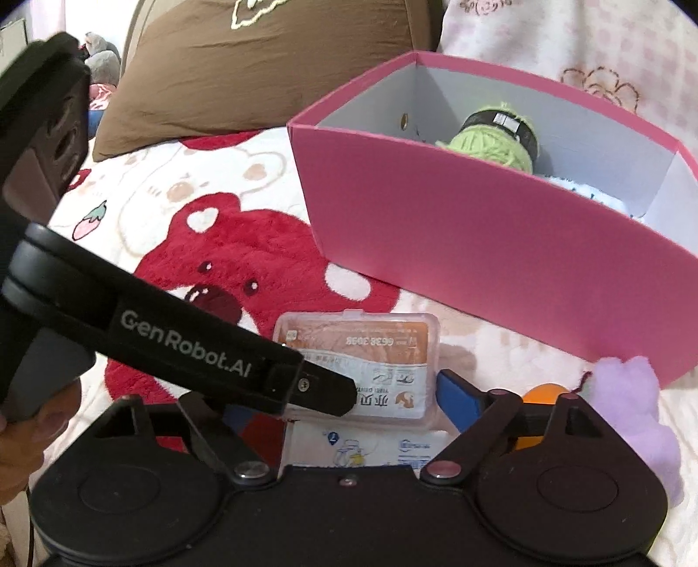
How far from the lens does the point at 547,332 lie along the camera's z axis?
0.556 feet

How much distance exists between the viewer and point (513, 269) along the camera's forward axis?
15.0cm

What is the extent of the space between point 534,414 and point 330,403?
7.3cm

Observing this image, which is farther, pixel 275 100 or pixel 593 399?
pixel 275 100

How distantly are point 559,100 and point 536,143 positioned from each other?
0.183ft

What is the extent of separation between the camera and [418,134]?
0.316 m

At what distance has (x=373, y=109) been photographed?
0.734 feet

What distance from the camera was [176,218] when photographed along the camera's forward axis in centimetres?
29.5

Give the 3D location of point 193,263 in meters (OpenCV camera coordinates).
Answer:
(-0.129, -0.033, 0.249)

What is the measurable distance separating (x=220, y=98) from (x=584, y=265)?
45.6cm

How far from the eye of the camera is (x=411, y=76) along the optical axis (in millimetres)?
253

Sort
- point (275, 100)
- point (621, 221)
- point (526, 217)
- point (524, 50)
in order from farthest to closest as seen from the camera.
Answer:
point (275, 100) → point (524, 50) → point (526, 217) → point (621, 221)

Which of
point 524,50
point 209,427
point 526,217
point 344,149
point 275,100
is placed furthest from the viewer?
point 275,100

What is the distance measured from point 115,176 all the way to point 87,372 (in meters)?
0.369

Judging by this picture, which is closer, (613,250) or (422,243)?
(613,250)

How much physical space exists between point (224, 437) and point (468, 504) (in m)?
0.055

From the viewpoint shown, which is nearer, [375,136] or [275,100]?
[375,136]

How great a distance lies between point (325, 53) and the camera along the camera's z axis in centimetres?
29.5

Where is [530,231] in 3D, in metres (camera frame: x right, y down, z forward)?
(0.083, -0.032, 0.128)

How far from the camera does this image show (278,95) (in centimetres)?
34.0

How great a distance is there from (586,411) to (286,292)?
192 millimetres

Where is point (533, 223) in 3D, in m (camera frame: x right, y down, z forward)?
(0.082, -0.035, 0.123)

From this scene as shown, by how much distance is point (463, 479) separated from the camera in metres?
0.053
